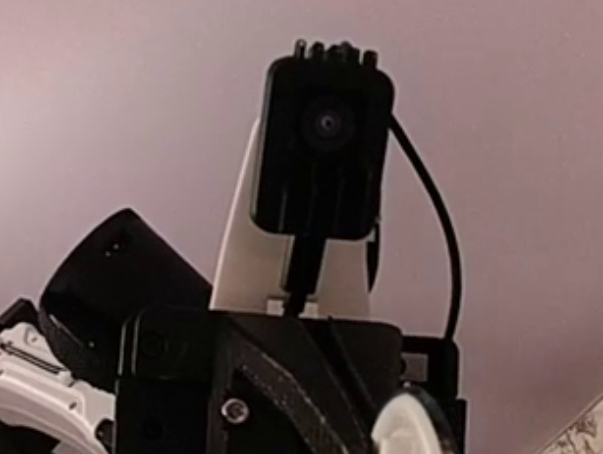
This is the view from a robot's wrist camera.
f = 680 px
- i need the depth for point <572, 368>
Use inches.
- About 26.5 inches from the camera.
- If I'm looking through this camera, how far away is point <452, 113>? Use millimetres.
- Maybe 652 millimetres.
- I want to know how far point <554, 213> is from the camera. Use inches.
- Looks like 25.9 inches.
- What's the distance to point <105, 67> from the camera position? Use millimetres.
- I'd estimate 674 millimetres.
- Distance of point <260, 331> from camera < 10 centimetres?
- nope
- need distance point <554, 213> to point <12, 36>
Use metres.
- Somewhere around 0.606 metres.
